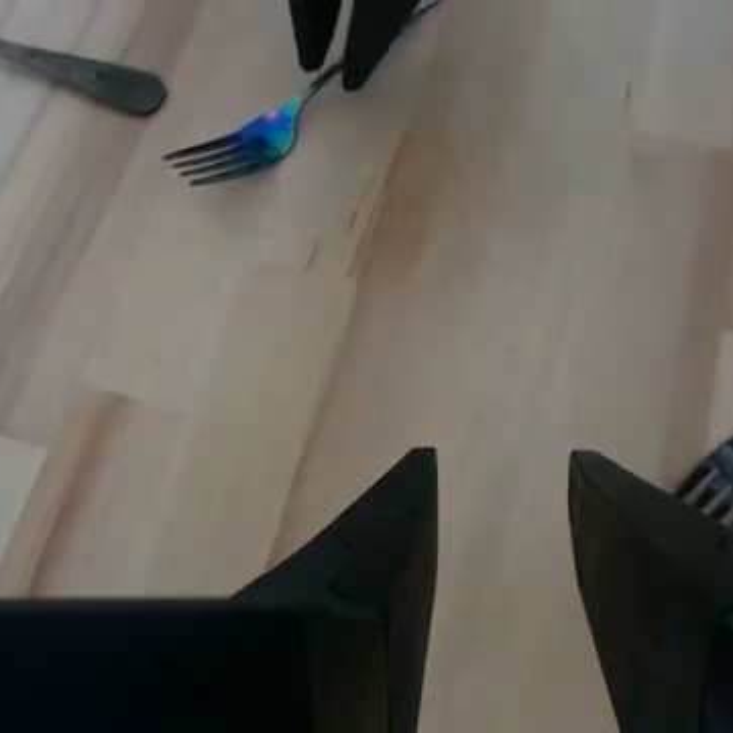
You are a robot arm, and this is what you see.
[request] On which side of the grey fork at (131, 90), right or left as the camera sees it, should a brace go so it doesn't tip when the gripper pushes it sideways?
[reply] left
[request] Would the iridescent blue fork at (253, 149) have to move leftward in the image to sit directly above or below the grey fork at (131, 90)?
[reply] yes
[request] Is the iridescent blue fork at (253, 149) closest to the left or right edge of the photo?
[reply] left
